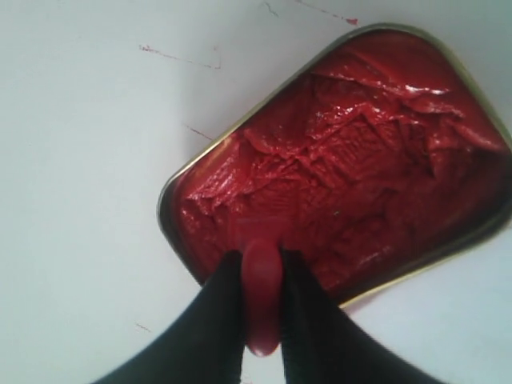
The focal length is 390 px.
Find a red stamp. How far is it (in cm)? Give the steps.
Pixel: (262, 307)
Edge pixels: (262, 238), (262, 356)
Span in pixels = 356 - 238 = 118 px
Physical span ≈ 3.1 cm
Distance from the camera = focal length · physical span / span in pixels = 390 · 3.1 / 118 = 10.2 cm
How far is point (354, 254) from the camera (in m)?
0.160
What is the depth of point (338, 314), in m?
0.082
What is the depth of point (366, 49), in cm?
13.3
